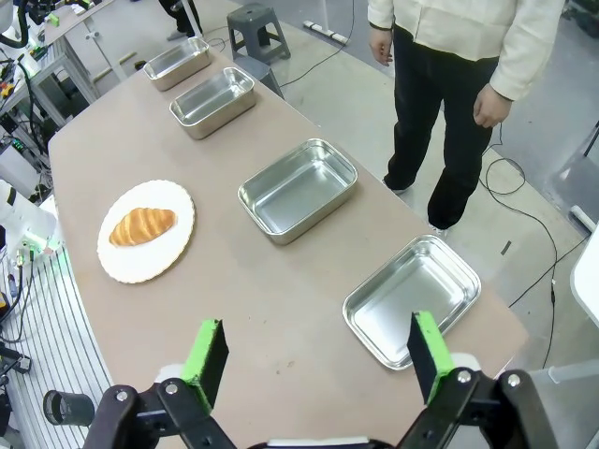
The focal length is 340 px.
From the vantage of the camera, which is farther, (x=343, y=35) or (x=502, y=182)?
(x=343, y=35)

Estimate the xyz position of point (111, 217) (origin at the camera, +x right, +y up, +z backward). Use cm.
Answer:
(-39.4, 2.9, -63.3)

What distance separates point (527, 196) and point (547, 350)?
79.3 cm

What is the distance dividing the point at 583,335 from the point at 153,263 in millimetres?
1738

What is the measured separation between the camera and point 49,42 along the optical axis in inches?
51.49

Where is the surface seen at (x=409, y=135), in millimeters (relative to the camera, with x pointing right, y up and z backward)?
(414, 364, -1200)

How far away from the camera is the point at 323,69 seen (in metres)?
2.171

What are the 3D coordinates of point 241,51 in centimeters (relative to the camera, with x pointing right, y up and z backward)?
(-45.7, 141.1, -237.8)

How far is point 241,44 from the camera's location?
7.607ft

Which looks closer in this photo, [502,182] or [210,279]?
[210,279]

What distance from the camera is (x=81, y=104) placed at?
205.7 centimetres

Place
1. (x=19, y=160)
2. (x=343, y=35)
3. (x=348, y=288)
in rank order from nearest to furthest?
1. (x=348, y=288)
2. (x=19, y=160)
3. (x=343, y=35)

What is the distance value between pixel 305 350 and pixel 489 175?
1.551m

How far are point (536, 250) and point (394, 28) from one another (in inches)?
48.44

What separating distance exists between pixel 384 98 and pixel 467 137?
1165 mm

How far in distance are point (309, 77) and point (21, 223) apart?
196.0cm

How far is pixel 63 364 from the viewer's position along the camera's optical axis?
0.661 m

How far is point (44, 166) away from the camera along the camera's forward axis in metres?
2.063

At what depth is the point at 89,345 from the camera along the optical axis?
0.675 meters

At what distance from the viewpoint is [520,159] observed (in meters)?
1.596

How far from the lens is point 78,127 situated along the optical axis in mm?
837

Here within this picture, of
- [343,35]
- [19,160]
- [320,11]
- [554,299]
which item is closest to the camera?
[554,299]
